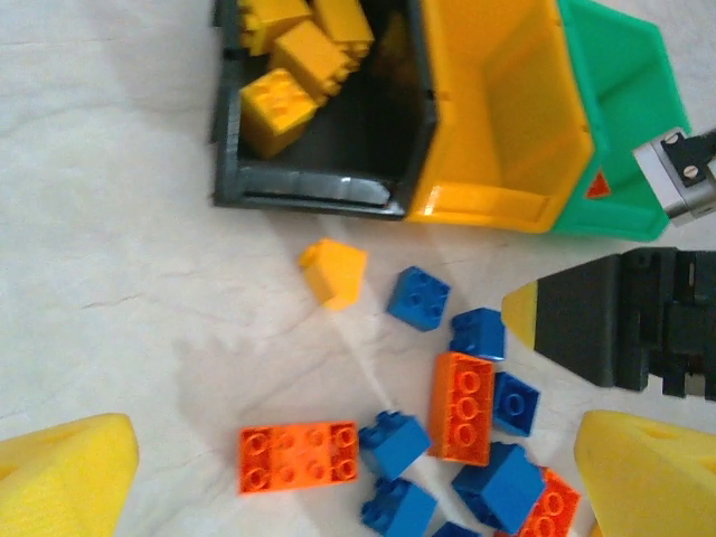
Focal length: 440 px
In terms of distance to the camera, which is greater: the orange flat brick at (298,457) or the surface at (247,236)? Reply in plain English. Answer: Of the orange flat brick at (298,457) and the surface at (247,236), the one with the larger depth is the surface at (247,236).
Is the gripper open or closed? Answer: The gripper is open, with its yellow fingertips spread apart.
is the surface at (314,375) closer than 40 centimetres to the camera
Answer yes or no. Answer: yes
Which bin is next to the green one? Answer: The yellow-orange bin is next to the green bin.
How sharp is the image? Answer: Slightly blurry
